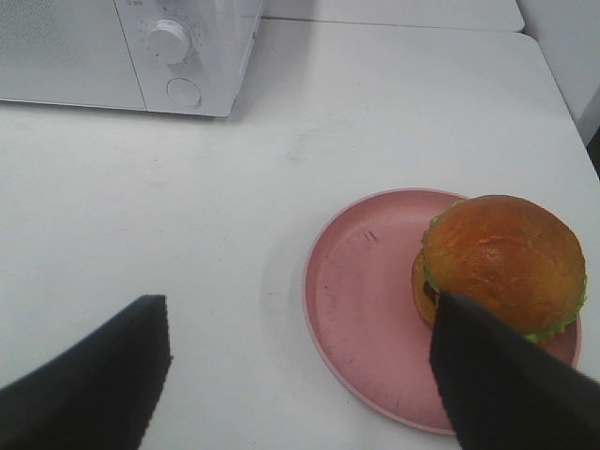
If I'm looking through this camera, how far away is the round pink plate at [362, 310], in centimeters?
38.6

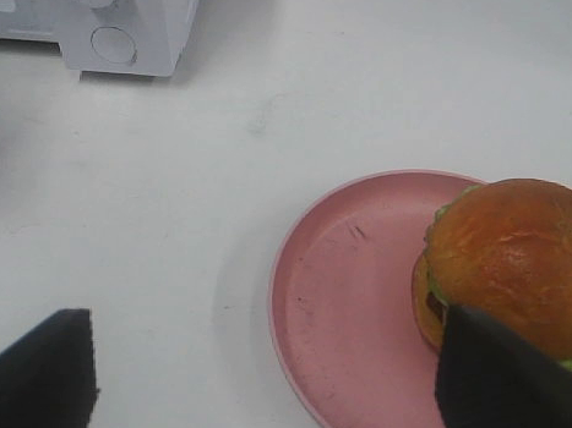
If I'm looking through this camera, how far away is the burger at [529, 261], in centimeters?
27.4

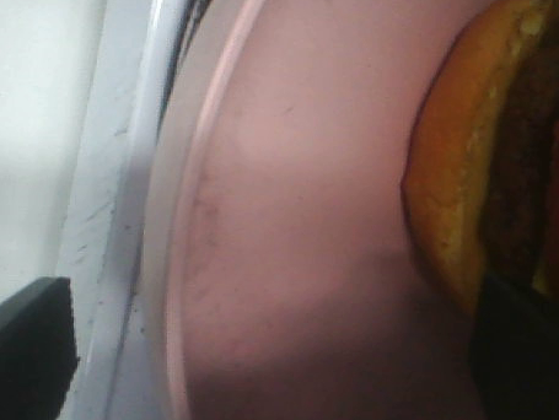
If I'm looking through this camera, how far away is the spot at [17, 281], in centimeters?
18.5

